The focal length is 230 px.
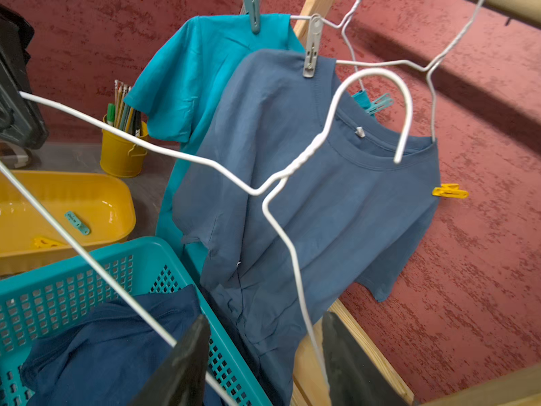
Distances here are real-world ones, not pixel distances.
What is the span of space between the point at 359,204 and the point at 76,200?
539 millimetres

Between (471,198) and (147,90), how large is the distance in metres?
0.562

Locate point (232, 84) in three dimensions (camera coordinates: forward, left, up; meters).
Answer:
(0.274, 0.047, 0.135)

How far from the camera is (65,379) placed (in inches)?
9.53

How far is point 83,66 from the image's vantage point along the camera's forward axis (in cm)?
51.6

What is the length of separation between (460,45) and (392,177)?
256 mm

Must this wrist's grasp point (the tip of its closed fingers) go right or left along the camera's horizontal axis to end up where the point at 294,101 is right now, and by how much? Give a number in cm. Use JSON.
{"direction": "right", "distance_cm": 3.2}

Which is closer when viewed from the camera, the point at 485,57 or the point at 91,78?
the point at 485,57

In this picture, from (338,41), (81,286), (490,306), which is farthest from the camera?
(338,41)

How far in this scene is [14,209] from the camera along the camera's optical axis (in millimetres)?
384

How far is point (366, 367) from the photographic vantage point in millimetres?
69

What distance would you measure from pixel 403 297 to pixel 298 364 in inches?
10.53

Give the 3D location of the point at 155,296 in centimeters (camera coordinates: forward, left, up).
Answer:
(34.1, 17.5, -13.2)

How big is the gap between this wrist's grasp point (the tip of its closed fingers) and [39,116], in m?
0.184

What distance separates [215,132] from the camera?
0.292 meters

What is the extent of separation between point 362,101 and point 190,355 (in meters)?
0.449

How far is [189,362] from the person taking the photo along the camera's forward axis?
6.9 centimetres

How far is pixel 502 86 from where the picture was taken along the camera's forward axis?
372mm

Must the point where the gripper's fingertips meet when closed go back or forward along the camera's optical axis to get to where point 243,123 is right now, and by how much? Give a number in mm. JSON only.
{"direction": "forward", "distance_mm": 186}

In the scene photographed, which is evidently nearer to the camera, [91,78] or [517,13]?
[517,13]

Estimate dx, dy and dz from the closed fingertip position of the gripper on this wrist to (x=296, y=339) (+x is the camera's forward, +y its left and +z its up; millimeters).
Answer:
(334, -49, -187)

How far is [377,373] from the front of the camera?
6.7cm

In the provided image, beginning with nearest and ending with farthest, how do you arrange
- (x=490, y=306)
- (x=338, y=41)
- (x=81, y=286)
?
(x=81, y=286)
(x=490, y=306)
(x=338, y=41)

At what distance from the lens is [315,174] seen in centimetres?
33.6

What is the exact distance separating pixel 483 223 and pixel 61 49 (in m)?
0.900

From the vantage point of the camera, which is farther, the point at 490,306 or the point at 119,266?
the point at 490,306

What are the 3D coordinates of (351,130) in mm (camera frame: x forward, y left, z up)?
(319, -111, 94)
